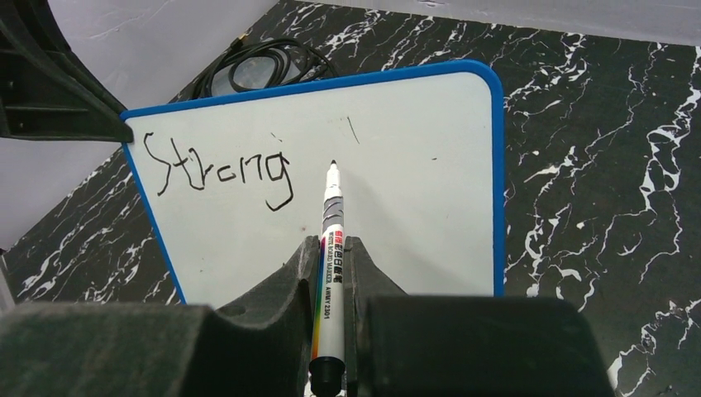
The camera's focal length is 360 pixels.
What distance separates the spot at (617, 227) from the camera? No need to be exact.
~31 cm
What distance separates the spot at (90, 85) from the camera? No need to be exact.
~28 cm
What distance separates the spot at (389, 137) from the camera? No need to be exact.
~22 cm
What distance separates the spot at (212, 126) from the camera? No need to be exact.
~26 cm
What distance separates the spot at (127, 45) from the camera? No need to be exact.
~63 cm
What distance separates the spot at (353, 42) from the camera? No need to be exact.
~59 cm
